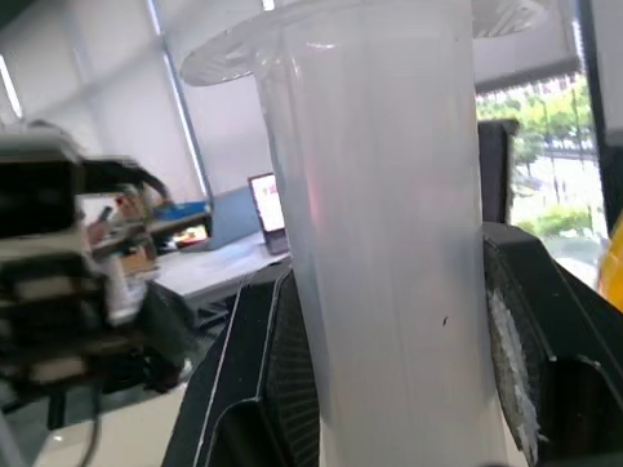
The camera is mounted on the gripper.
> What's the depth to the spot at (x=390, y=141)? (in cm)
7.2
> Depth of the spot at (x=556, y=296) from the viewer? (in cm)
6.4
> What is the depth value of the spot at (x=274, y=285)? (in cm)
8.4
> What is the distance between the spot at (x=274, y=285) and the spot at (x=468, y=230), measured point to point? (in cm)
3.2
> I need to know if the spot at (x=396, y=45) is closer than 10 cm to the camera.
yep
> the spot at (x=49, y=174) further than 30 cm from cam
nope
